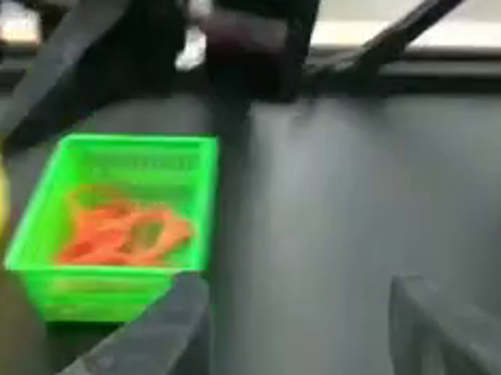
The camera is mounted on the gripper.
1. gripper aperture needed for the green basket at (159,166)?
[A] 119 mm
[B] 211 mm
[A]
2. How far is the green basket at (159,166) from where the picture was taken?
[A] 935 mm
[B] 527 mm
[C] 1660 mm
[B]
